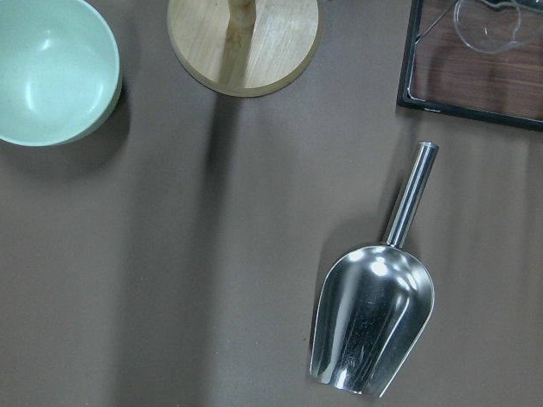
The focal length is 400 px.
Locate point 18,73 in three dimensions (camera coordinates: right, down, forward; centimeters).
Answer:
(-23.2, -12.0, 36.7)

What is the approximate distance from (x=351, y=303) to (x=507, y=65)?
0.282m

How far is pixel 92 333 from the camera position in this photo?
1.234ft

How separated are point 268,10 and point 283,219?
201 millimetres

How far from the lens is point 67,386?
1.225 ft

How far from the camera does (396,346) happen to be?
357 mm

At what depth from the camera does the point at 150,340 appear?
37.7 centimetres

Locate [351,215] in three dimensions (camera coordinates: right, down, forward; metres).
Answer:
(0.078, 0.012, 0.388)

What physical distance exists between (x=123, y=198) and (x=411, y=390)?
33.1cm

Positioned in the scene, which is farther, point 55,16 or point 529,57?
point 529,57

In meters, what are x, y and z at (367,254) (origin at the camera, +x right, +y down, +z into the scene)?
(0.082, 0.044, 0.343)

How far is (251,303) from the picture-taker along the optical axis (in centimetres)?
38.1

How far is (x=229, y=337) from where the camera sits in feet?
1.245

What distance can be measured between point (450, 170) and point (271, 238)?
0.620 feet

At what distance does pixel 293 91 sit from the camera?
0.392m

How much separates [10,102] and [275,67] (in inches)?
9.59

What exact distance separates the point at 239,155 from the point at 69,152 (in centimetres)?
16.2

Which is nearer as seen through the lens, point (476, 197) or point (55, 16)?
point (55, 16)

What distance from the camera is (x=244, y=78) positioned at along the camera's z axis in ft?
1.251

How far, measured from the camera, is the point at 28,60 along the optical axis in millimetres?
369
